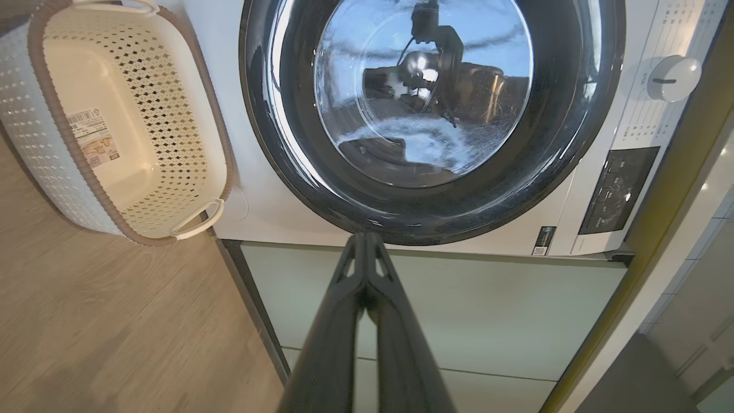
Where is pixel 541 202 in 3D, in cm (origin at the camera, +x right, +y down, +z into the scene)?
(28.1, 0.4, 44.4)

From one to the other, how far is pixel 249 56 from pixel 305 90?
9.2cm

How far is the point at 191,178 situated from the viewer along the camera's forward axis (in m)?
0.50

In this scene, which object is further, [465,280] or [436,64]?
[465,280]

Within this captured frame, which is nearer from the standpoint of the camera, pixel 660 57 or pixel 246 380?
pixel 660 57

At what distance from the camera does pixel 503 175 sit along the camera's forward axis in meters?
0.43

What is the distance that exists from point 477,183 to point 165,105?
1.768 feet

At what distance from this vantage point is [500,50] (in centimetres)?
36.5

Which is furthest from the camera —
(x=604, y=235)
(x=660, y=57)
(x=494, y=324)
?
(x=494, y=324)

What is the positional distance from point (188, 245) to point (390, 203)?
44.9cm

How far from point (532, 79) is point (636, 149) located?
0.630 ft

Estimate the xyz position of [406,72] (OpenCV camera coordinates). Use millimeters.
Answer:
(59, -185, 405)

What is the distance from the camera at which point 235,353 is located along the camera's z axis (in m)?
0.78

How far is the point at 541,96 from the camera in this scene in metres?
0.37

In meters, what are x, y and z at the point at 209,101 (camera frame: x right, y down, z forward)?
(-0.258, -0.162, 0.457)

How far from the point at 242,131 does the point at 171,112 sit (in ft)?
0.41

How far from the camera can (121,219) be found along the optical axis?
12.36 inches

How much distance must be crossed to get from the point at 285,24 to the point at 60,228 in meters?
0.42

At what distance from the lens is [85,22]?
12.07 inches

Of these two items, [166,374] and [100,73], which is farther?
[166,374]

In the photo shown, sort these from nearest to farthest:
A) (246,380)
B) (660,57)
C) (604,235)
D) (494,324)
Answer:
1. (660,57)
2. (604,235)
3. (494,324)
4. (246,380)

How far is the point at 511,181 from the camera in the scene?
1.396 ft

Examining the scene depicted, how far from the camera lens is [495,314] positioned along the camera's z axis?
594 millimetres
